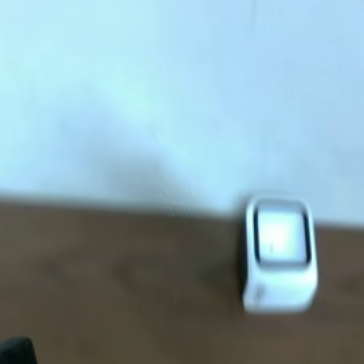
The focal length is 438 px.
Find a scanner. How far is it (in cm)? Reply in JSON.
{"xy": [278, 251], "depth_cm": 52.5}
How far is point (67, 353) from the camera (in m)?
0.46
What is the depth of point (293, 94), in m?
0.47
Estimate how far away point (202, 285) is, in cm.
55.2
